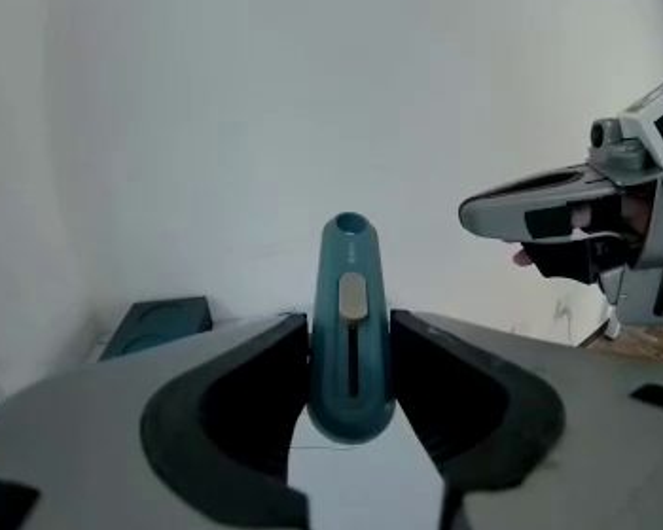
**Question:** Is there a teal utility knife in view? Return a boolean.
**Answer:** true

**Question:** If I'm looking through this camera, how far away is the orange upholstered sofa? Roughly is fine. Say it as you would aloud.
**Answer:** no orange upholstered sofa in this image

**Question:** Along the viewing direction, how far away is point [514, 250]? Roughly is fine. Say it as you would aloud.
**Answer:** sixty-eight centimetres

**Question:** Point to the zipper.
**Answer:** not in view

